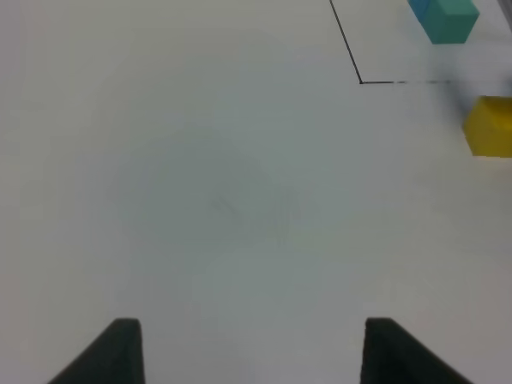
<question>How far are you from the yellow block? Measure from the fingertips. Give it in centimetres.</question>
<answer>42.4 centimeters.</answer>
